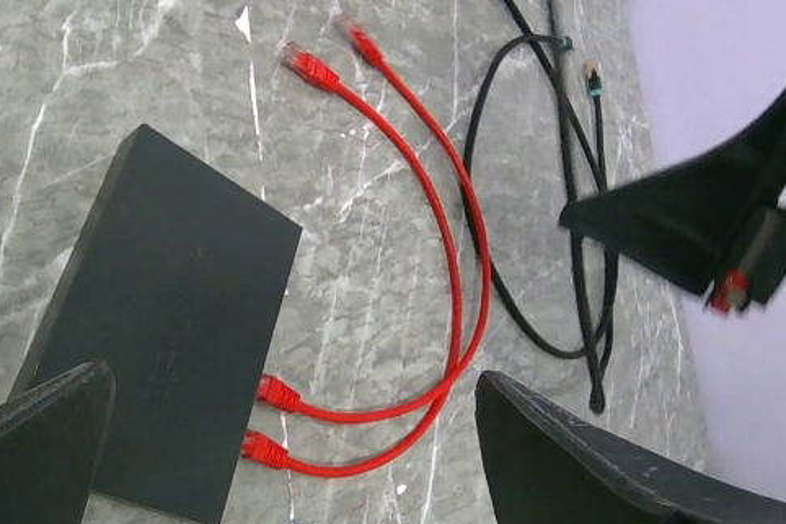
Vertical direction in the photo, the red plug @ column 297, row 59 to the small red connector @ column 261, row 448: down.
The sideways direction that takes the gripper away from the small red connector is right.
